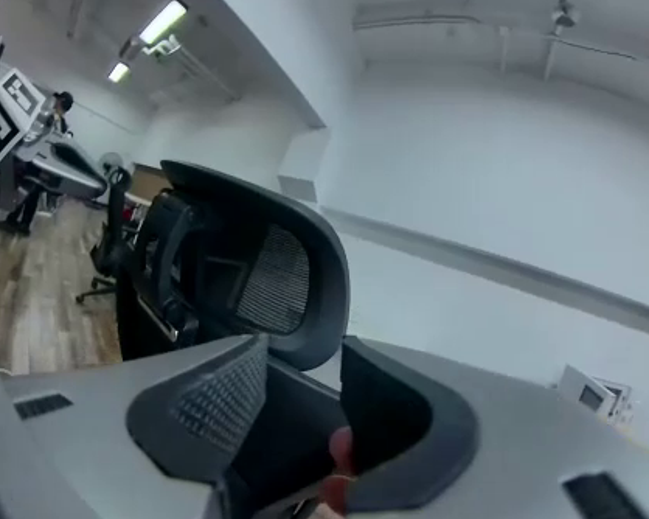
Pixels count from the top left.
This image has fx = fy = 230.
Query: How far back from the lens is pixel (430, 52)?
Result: 1.6 m
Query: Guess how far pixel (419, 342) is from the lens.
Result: 1.6 m
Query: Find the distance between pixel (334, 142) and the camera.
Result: 1.9 m
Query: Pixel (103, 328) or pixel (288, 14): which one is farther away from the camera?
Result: pixel (103, 328)
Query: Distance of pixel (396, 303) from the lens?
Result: 1.8 m
